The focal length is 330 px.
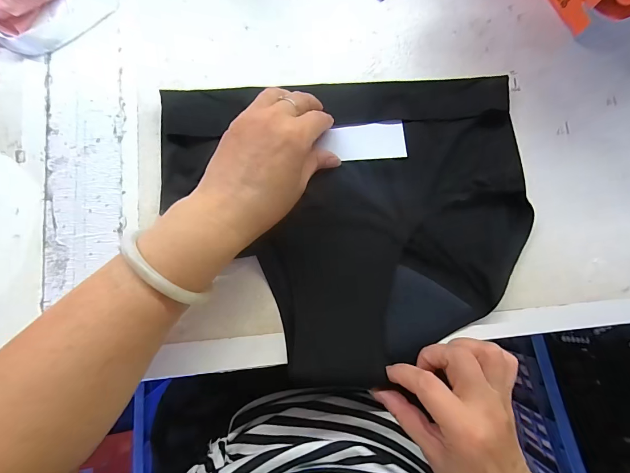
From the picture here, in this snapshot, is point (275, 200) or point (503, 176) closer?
point (275, 200)

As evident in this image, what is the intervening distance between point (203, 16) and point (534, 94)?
0.347m

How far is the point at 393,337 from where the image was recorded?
0.947 ft

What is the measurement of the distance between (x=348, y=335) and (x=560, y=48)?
367 millimetres

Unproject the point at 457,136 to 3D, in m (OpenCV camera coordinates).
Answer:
(0.139, -0.098, 0.319)

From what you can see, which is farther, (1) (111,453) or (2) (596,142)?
(1) (111,453)

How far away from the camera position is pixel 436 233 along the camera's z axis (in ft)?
0.992

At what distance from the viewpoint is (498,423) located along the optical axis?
23.1 centimetres

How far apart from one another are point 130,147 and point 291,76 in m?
0.169

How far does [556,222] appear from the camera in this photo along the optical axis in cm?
31.6

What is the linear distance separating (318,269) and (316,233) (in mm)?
32

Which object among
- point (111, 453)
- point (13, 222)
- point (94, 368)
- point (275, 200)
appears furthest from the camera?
point (111, 453)

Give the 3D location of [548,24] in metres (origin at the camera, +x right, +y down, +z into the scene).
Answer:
(0.249, -0.226, 0.348)

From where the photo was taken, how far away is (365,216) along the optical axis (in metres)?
0.305

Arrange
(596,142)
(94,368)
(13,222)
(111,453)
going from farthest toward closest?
(111,453) → (596,142) → (13,222) → (94,368)

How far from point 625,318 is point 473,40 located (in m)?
0.311

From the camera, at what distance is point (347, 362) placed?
0.929 ft

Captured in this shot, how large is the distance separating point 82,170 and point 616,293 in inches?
20.16

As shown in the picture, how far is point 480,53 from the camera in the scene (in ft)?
1.117

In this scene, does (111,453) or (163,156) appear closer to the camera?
(163,156)

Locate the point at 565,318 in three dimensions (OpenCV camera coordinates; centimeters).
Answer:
(23.3, 7.6, 30.4)

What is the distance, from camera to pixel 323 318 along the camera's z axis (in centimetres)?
29.1

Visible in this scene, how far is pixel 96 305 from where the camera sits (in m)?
0.193
